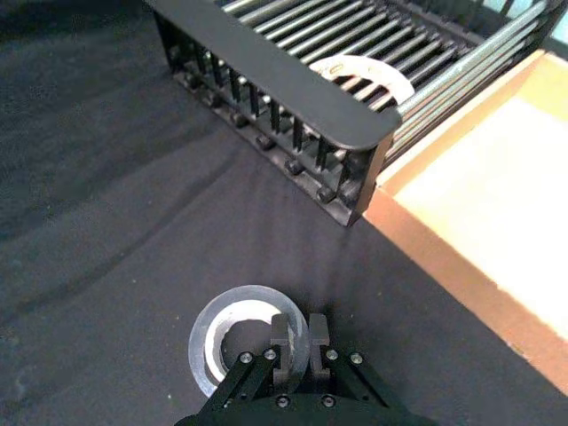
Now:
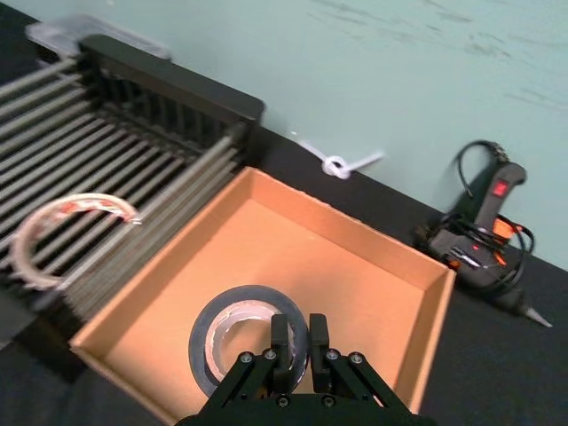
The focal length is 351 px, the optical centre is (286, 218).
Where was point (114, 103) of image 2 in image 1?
out of view
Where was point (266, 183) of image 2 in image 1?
[557, 74]
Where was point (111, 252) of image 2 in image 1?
[434, 96]
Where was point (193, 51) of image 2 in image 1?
out of view
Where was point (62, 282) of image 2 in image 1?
[402, 109]
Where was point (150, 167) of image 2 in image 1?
[406, 46]
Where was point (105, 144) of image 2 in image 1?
[356, 19]
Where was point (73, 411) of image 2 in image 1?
[351, 251]
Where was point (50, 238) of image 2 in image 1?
hidden
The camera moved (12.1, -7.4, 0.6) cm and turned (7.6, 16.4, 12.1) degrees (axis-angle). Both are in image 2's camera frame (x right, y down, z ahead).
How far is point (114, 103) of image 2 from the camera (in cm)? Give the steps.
Same point in image 1: out of view, so can't triangulate
Depth ≈ 39.8 cm
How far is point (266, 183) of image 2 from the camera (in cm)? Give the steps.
Same point in image 1: (557, 74)
Lens distortion: small
Corrected for the turn = (557, 74) rotated by (-7.6, -16.4, -12.1) degrees = (391, 108)
Shift in x = 391 − 266 = 125 px
Pixels from centre = 391 − 286 = 105 px
Depth = (focal length × move right − pixels from centre × move ahead) / shift = (351 × 12.1 − 105 × 0.6) / 125 = (4247.1 − 63) / 125 = 4184.1 / 125 = 33.5 cm
